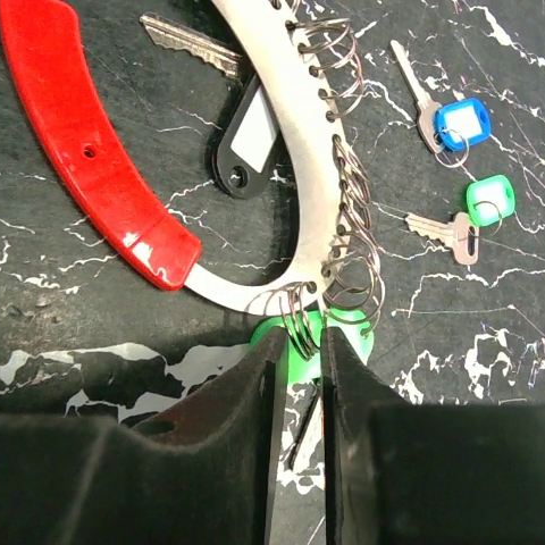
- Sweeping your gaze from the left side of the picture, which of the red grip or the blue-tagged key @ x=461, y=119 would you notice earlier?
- the red grip
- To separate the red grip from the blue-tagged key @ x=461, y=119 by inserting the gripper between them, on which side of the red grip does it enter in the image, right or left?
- right
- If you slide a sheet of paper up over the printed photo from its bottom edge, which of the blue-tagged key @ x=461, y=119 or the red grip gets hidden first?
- the red grip
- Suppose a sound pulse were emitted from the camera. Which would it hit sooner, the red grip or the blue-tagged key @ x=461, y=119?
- the red grip
